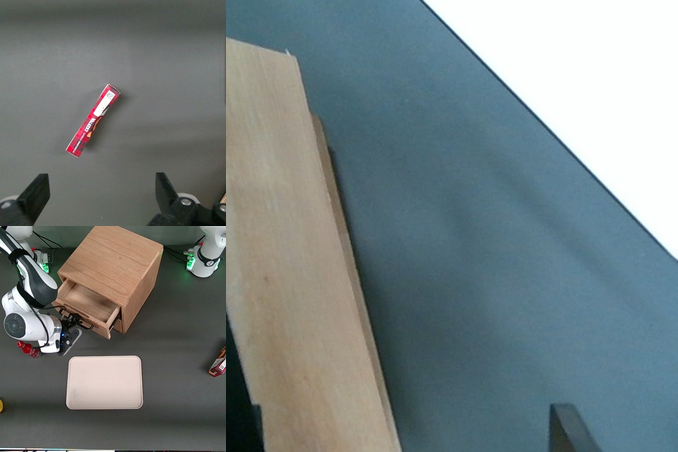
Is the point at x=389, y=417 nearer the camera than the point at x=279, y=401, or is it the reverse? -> In this photo, of the point at x=389, y=417 and the point at x=279, y=401, the one closer to the camera is the point at x=279, y=401.
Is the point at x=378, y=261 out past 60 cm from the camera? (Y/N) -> N.
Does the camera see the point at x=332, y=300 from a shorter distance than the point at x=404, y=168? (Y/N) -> Y.
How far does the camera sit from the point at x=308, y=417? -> The point at x=308, y=417 lies at roughly 19.3 cm from the camera.
